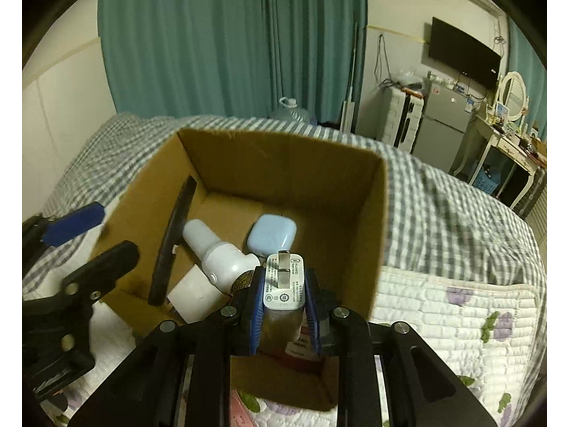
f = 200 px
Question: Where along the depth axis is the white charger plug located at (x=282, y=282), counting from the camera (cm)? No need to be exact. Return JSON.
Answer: {"estimate_cm": 10}

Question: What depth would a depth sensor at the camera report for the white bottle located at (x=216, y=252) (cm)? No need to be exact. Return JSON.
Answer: {"estimate_cm": 18}

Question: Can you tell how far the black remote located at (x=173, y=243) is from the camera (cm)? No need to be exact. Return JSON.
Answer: {"estimate_cm": 20}

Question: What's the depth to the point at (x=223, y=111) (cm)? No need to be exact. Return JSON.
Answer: {"estimate_cm": 131}

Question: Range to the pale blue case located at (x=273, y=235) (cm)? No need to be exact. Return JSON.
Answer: {"estimate_cm": 21}

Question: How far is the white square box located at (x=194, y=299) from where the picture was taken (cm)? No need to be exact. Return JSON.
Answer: {"estimate_cm": 17}

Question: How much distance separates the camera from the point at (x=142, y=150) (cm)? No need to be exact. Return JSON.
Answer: {"estimate_cm": 36}

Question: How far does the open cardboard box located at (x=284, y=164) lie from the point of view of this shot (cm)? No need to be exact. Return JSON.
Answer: {"estimate_cm": 19}

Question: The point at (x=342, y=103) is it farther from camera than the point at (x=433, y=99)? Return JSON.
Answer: {"estimate": true}

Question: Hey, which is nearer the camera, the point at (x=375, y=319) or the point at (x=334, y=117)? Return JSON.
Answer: {"estimate": "point at (x=375, y=319)"}

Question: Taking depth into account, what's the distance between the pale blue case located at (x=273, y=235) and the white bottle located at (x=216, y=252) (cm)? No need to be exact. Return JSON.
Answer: {"estimate_cm": 6}

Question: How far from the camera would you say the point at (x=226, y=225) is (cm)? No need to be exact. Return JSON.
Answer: {"estimate_cm": 24}

